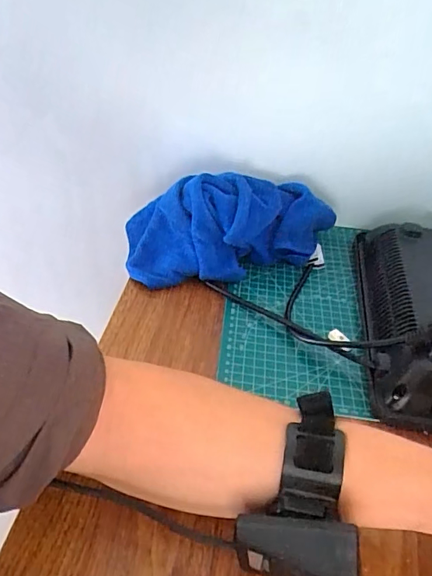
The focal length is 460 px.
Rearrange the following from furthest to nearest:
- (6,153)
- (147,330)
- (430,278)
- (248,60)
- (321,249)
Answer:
(6,153), (321,249), (430,278), (147,330), (248,60)

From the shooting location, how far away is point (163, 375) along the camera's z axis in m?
0.316

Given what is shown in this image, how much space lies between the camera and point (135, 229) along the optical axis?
538 millimetres

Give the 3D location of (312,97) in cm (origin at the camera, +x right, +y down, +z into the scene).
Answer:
(8.7, -17.3, 41.9)

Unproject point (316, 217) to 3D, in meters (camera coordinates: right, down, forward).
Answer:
(0.121, -0.085, 0.555)

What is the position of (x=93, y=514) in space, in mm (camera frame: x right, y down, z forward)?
(-86, 159, 325)

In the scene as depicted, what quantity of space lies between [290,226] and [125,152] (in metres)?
0.303

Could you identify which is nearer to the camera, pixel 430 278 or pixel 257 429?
pixel 257 429

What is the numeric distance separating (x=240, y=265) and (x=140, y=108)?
24.1 centimetres

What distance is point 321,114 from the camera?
456 mm

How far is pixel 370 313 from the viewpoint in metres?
0.498

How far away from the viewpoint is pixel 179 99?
523mm

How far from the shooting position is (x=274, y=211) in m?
0.522

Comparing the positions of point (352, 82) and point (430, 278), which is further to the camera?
point (430, 278)

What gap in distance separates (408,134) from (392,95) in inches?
3.39

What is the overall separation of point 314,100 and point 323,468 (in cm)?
31.9

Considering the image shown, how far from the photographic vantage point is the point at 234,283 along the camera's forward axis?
1.677 ft

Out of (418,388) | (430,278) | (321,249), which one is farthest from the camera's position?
(321,249)

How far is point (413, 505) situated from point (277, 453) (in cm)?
8.0

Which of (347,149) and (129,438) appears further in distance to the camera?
(347,149)

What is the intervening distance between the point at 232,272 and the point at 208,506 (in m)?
0.273

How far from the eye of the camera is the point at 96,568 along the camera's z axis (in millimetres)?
300

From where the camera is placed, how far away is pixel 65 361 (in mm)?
274
